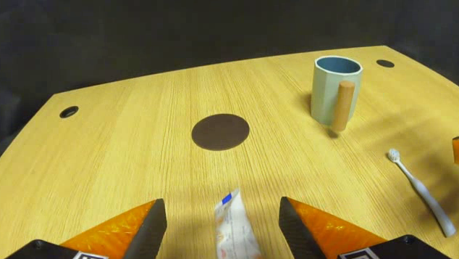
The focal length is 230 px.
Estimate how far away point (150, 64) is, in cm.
53.6
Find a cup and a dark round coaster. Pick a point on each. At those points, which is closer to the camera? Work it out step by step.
Cup: at (328, 86), depth: about 28.4 cm
Dark round coaster: at (222, 130), depth: about 34.0 cm
Comparison: 28.4 < 34.0
Closer to the camera: cup
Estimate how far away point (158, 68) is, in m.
0.547
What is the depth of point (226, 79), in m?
0.490
